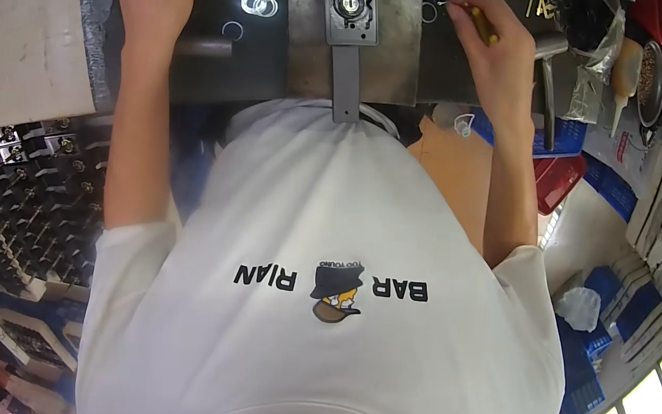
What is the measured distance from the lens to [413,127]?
1.998 ft

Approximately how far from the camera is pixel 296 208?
307mm

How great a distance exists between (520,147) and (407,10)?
0.19 meters

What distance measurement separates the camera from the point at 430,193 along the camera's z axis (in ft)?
1.19

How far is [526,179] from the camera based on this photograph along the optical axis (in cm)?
32.5

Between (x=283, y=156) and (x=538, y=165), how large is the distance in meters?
1.26

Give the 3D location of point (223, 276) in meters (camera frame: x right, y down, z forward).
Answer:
(-0.085, 0.058, 0.251)

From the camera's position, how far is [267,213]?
299 mm

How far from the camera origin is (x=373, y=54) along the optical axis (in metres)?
0.33

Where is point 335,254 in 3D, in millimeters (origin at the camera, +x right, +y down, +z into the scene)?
(4, 40, 276)

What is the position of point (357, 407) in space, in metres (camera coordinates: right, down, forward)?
(0.023, 0.119, 0.168)

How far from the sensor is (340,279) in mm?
256

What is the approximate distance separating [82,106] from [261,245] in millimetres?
303

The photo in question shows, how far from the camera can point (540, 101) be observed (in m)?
0.38

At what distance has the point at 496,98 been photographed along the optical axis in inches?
10.54
